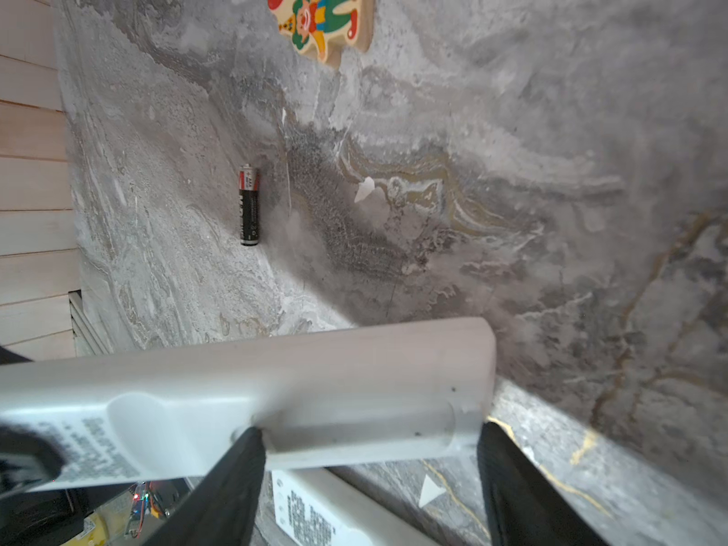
### Check: the spot at pixel <470, 174> nearer than 0.2 m to camera? True or false?
true

### camera to the spot at pixel <249, 375> distance pls
Tell me briefly.
Close to 0.089 m.

### distance from camera to the battery cover at <357, 425>? Tell me briefly.
Estimated at 0.093 m.

### the spot at pixel <356, 108> vs the spot at pixel <226, 286>, which is further away
Tell me briefly.
Looks like the spot at pixel <226, 286>.

